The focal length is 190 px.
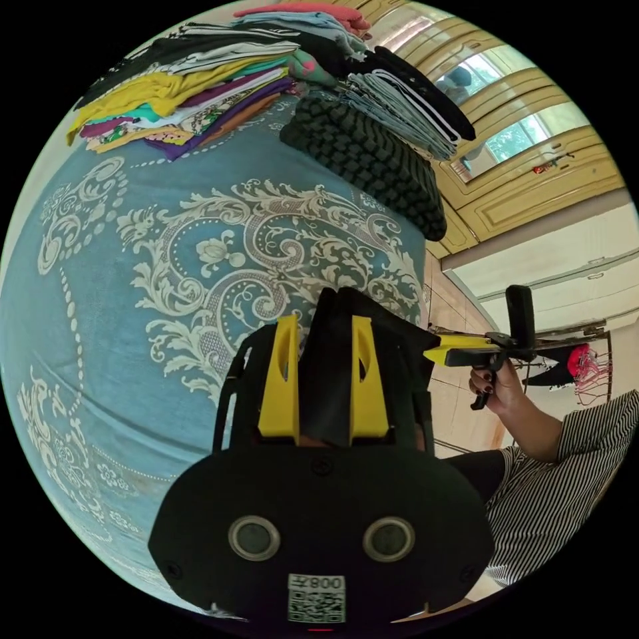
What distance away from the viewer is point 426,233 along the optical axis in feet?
1.85
